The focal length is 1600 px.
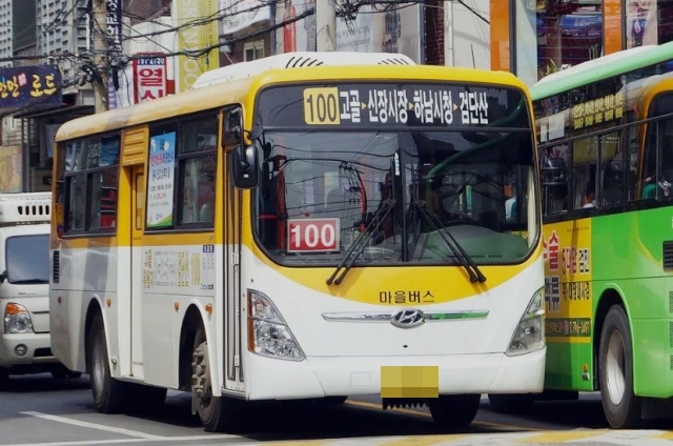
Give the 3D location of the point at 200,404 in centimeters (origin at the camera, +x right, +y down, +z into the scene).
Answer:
(-115, 154, 1352)

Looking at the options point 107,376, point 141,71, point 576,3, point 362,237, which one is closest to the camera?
point 362,237

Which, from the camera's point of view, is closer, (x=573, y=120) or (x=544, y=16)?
(x=573, y=120)

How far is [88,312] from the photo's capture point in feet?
54.6

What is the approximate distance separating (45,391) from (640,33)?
10.7 meters

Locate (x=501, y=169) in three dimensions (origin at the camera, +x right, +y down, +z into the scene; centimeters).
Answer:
(130, -42, 1262)

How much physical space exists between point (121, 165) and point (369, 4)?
1218 cm

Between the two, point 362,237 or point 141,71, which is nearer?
point 362,237

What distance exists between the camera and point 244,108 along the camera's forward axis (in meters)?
12.4

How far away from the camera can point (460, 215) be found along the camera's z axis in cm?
1241

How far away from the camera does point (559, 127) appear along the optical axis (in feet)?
47.8

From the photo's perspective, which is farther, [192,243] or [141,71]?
[141,71]

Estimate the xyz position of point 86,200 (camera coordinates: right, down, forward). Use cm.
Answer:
(-263, -24, 1681)

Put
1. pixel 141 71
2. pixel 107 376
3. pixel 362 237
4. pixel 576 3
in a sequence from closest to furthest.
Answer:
pixel 362 237, pixel 107 376, pixel 576 3, pixel 141 71

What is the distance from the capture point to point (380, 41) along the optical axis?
30.1 meters

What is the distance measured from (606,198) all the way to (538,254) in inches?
39.8

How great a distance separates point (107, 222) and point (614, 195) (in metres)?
5.44

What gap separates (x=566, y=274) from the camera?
14125mm

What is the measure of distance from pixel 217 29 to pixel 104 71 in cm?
793

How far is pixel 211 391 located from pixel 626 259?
3.52 m

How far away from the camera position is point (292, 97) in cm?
1240

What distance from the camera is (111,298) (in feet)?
51.4

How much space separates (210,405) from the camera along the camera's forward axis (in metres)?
13.3
